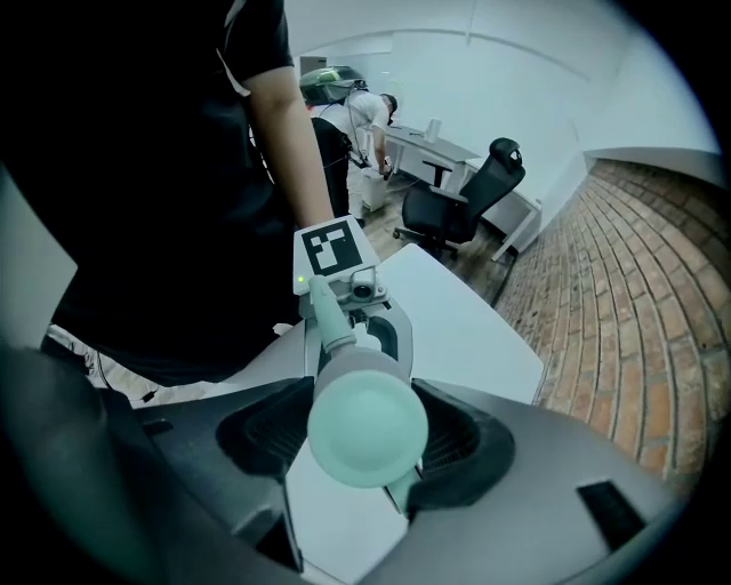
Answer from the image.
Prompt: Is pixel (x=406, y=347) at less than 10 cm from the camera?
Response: no

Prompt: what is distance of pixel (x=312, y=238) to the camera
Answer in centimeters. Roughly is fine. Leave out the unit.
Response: 17

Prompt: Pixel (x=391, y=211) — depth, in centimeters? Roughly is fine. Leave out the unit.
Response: 194

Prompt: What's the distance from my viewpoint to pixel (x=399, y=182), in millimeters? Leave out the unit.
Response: 2360

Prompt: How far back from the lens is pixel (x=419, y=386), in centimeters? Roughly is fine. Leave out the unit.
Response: 8

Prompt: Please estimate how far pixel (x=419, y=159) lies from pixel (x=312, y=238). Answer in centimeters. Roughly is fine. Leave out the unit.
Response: 296

